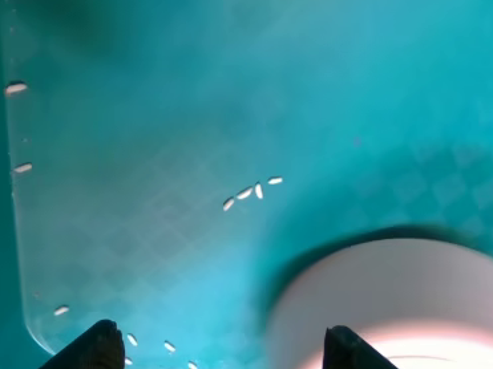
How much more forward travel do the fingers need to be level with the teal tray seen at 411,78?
Looks like 3.0 inches.
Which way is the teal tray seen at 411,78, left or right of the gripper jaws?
That's right.
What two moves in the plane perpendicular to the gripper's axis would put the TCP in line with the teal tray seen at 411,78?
The gripper should go 2.5 inches to the right and 1.7 inches up.
